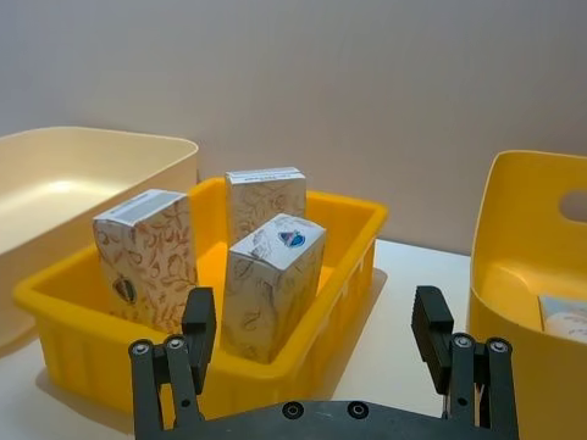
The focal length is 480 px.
I'm trying to tell which is farther from the camera, the spot at [554, 209] or the spot at [485, 424].
Answer:
The spot at [554, 209].
Is the spot at [205, 184] more than 100 cm from where the picture was taken?
Answer:
No.
Which one is more in the foreground, the spot at [546, 57] or the spot at [438, 194]?
Answer:
The spot at [546, 57].
